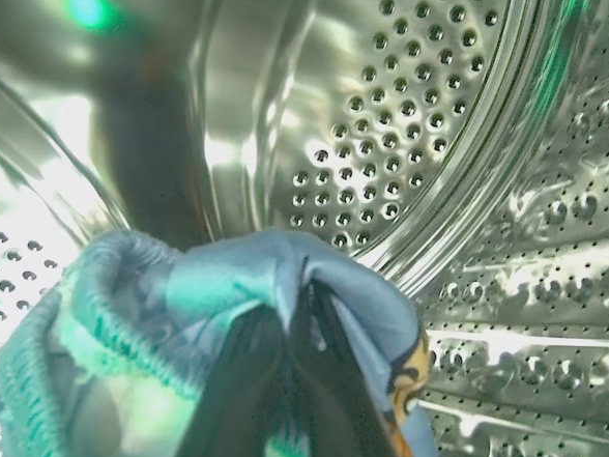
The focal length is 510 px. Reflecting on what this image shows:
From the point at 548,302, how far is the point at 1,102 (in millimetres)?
294

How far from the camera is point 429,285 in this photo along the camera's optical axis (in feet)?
1.028

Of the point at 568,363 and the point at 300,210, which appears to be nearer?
the point at 568,363

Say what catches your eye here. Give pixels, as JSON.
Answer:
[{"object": "light blue garment", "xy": [126, 330]}]

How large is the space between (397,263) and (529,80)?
0.430 feet

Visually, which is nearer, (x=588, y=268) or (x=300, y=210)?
(x=588, y=268)

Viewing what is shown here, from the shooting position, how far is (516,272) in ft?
0.907

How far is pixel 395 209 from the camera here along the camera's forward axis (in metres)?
0.310

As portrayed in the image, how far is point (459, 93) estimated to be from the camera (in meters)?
0.286

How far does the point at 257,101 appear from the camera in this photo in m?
0.285

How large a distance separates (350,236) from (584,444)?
6.18 inches

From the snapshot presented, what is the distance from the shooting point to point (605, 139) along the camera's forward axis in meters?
0.242

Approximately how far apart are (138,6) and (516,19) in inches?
7.85

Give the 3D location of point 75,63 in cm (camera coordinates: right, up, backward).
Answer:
(-11.6, 8.3, -25.0)

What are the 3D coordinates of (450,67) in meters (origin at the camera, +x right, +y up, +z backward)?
(0.082, 0.090, -0.280)

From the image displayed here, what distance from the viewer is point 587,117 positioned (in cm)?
25.4

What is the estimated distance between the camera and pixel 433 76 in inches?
11.06
